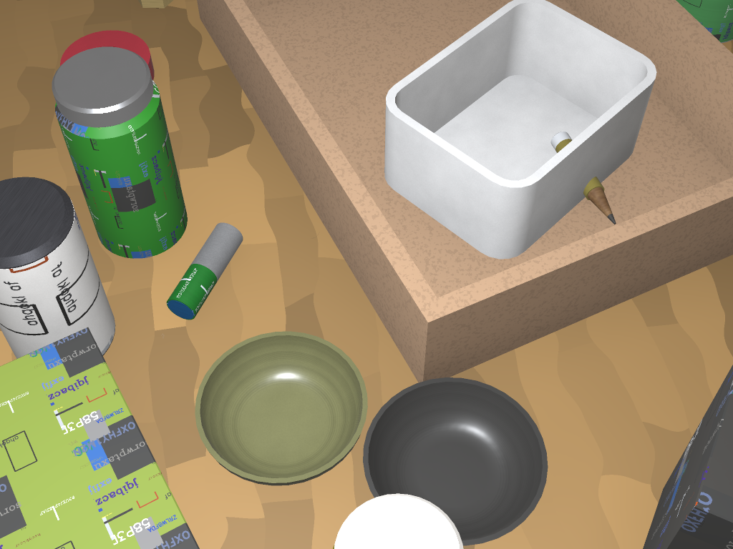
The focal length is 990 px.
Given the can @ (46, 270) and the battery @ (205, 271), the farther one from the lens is the battery.
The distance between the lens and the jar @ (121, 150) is 596 mm.
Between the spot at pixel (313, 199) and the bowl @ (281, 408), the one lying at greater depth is the spot at pixel (313, 199).
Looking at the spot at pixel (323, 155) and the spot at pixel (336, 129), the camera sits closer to the spot at pixel (323, 155).
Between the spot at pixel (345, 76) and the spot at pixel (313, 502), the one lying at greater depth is the spot at pixel (345, 76).
